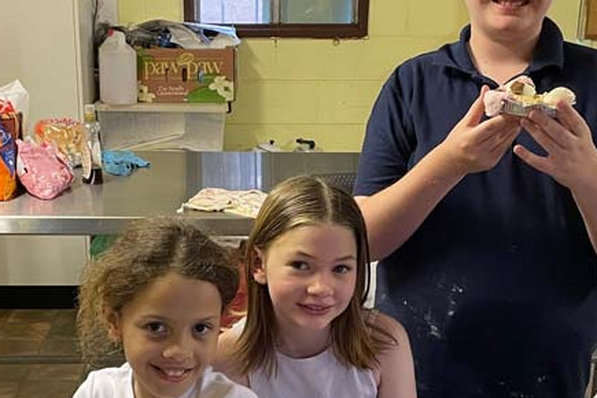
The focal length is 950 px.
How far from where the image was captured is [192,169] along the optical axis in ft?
11.0

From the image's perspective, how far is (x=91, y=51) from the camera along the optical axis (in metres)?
4.55

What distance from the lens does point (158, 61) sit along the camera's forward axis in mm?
4546

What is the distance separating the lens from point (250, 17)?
4.99 meters

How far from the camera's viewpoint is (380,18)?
4950 millimetres

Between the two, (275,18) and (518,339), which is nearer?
(518,339)

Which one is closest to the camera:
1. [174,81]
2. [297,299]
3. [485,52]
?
[297,299]

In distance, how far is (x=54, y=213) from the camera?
2632mm

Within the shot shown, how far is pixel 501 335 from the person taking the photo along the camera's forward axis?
1.49m

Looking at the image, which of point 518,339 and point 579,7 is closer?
point 518,339

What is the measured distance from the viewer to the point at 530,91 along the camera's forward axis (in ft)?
4.49

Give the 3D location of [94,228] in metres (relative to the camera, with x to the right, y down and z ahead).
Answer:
(-0.57, 0.08, 2.60)

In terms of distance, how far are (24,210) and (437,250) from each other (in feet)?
4.97

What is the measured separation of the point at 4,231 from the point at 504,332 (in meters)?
1.60

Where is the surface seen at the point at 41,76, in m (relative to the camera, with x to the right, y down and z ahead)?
(-1.18, -0.56, 4.38)

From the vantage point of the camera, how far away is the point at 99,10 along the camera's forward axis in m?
4.65

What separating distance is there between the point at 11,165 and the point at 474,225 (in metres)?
1.71

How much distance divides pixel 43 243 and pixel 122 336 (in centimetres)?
341

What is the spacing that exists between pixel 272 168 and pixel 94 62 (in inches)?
60.9

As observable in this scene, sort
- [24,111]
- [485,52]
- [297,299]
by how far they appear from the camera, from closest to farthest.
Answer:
[297,299]
[485,52]
[24,111]

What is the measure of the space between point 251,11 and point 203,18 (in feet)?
0.82

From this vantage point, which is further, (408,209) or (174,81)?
(174,81)

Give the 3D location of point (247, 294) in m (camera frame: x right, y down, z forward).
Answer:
(-0.08, 0.14, 1.40)
